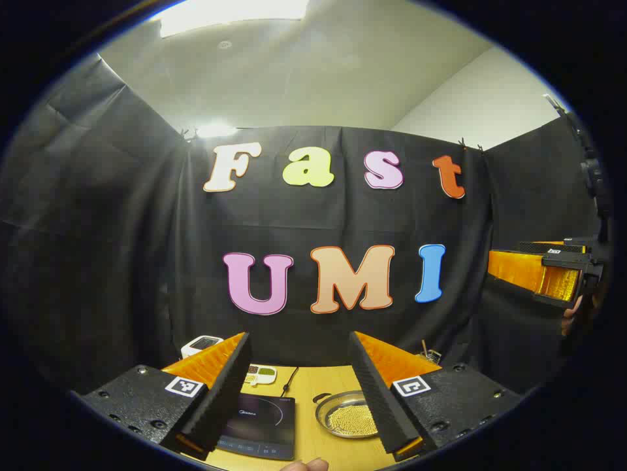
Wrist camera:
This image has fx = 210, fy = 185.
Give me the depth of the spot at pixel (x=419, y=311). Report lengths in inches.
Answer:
approx. 31.6 inches
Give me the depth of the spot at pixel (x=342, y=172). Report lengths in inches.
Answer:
approx. 36.8 inches
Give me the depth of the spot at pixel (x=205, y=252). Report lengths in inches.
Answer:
approx. 33.9 inches
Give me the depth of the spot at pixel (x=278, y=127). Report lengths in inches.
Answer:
approx. 40.8 inches
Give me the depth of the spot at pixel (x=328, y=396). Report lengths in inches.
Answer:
approx. 20.9 inches
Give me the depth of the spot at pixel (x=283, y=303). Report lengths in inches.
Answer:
approx. 31.8 inches
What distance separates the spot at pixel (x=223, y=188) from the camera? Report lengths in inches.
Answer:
approx. 36.7 inches
